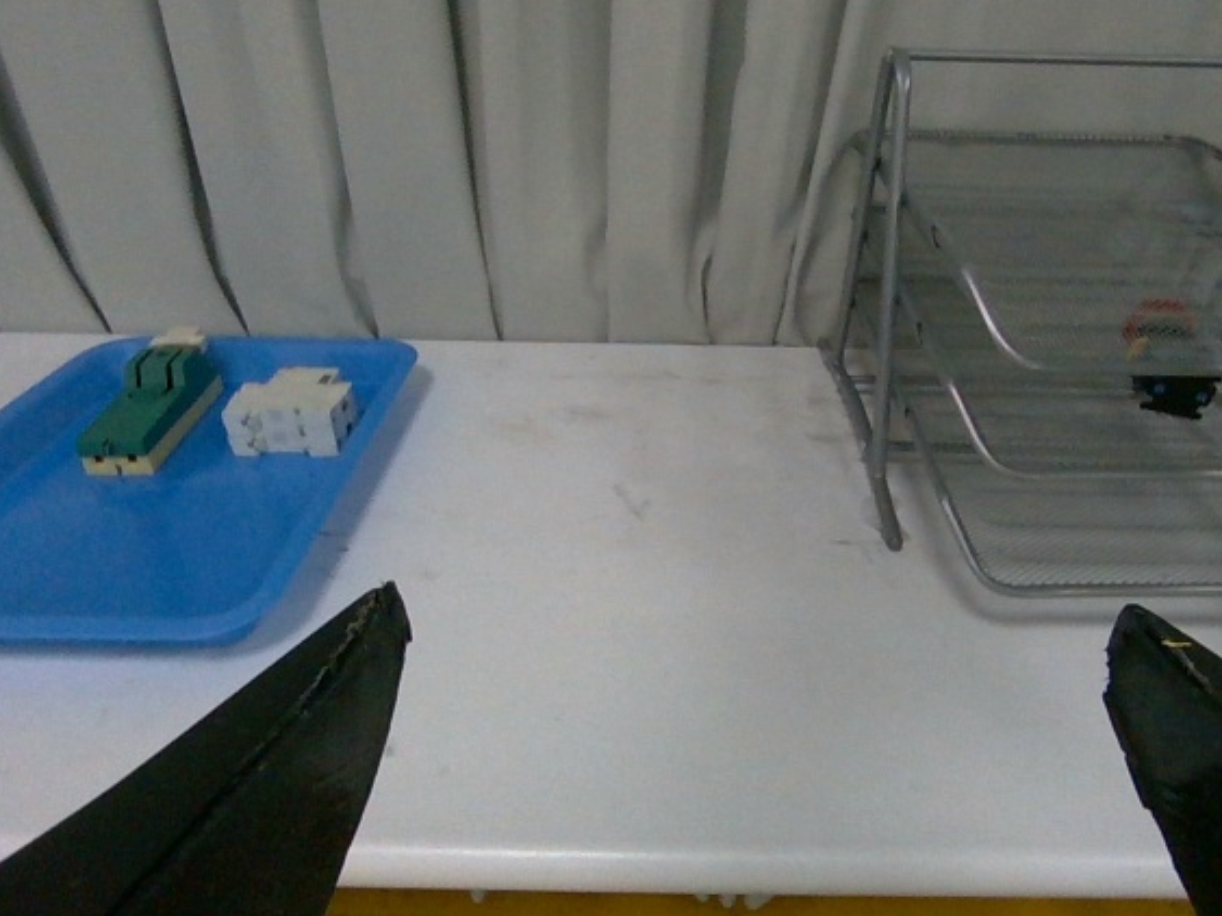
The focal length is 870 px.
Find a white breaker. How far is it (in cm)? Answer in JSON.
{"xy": [289, 413], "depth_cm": 57.9}
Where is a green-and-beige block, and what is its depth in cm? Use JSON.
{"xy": [148, 404], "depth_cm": 59.8}
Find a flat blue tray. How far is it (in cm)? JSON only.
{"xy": [170, 532], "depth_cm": 52.3}
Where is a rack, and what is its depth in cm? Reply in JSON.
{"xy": [895, 313], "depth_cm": 53.1}
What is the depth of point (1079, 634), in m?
0.461
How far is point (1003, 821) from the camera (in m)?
0.366
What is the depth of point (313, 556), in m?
0.506
